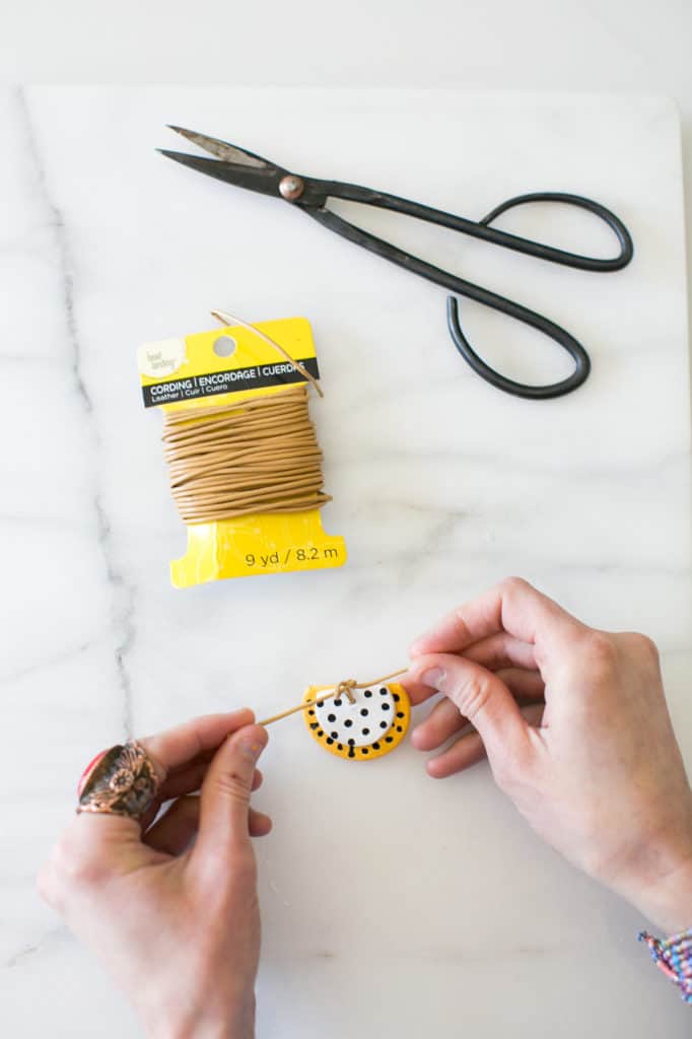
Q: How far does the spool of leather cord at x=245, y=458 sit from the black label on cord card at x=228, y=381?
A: 34 mm.
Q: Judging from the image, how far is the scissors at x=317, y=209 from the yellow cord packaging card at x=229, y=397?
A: 87 mm.
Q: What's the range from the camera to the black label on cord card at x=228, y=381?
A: 539 mm.
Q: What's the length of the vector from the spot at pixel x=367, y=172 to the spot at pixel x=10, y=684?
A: 260 mm.
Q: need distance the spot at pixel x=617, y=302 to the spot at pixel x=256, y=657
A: 215 mm.
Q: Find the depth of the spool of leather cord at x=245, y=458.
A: 528 mm.
